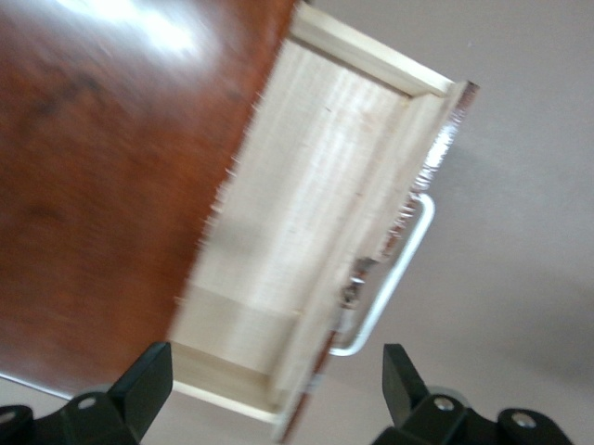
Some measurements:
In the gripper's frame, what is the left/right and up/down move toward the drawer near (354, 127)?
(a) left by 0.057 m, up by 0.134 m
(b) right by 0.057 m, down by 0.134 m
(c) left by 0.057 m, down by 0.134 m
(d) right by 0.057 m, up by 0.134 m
d
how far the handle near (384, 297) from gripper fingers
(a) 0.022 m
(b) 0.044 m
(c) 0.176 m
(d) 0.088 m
c
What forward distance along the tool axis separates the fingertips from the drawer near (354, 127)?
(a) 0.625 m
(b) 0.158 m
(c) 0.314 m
b
